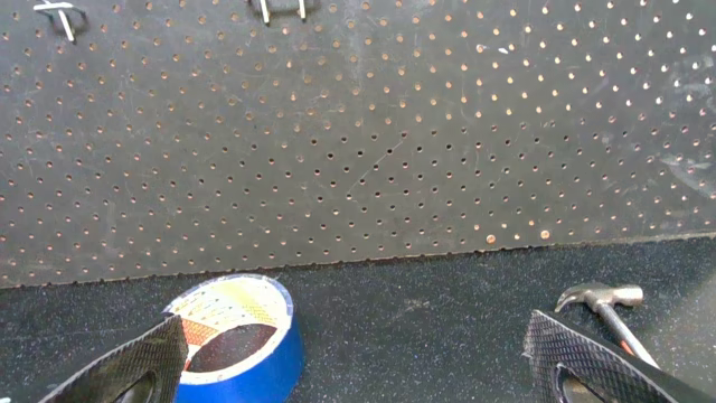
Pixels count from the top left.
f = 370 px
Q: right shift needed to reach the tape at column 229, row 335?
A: no
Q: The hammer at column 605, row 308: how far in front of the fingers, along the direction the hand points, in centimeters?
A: around 13.2 centimetres
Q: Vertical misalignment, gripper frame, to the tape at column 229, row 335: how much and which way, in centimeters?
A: down 15.4 centimetres
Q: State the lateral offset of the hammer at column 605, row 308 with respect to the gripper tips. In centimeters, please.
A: right 18.3 centimetres
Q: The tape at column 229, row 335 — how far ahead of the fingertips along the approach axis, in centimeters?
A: around 13.0 centimetres
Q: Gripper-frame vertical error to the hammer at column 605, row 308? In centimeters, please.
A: down 12.2 centimetres
